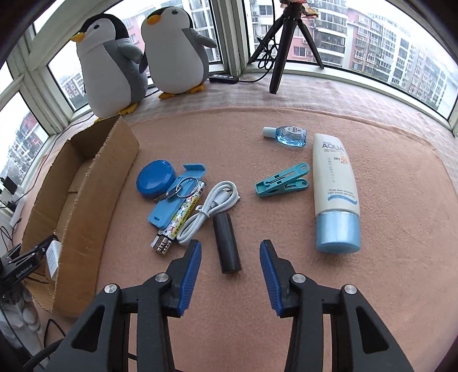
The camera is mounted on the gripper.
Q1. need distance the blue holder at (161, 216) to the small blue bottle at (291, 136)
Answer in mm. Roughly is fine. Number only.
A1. 173

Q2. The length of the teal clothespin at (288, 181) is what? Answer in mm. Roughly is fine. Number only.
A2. 51

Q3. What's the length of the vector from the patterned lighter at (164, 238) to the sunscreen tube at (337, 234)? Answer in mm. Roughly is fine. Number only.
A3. 149

